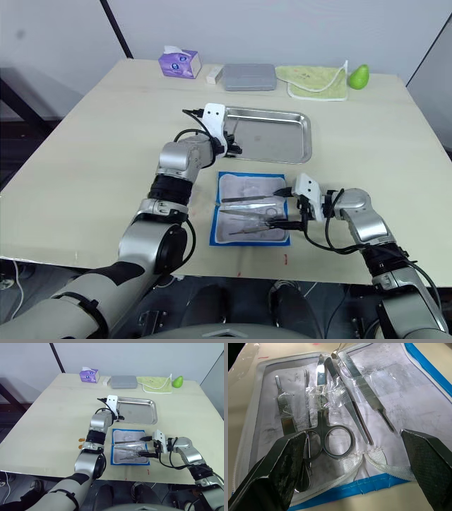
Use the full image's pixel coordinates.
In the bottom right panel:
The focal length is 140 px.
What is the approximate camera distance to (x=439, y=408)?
0.343ft

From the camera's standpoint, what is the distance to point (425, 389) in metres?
0.12

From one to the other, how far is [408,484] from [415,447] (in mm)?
22

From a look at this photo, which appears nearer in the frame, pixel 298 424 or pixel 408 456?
pixel 408 456

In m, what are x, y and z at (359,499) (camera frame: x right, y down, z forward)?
(0.012, 0.042, 0.078)

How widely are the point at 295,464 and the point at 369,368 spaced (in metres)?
0.12

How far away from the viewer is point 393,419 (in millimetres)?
104

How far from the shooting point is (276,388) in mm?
145

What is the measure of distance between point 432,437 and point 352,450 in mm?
48

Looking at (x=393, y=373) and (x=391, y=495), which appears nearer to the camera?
(x=391, y=495)

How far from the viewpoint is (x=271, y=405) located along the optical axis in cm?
13.0

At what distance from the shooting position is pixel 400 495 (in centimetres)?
7.7

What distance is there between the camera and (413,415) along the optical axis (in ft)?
0.34

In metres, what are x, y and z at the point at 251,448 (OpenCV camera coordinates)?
(-0.067, 0.017, 0.104)

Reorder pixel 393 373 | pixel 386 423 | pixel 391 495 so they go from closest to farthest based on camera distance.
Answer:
1. pixel 391 495
2. pixel 386 423
3. pixel 393 373

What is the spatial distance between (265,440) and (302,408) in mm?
39

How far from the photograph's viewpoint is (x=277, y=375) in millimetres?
155

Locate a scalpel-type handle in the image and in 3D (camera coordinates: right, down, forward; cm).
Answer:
(368, 395), at (2.6, -2.6, 12.0)
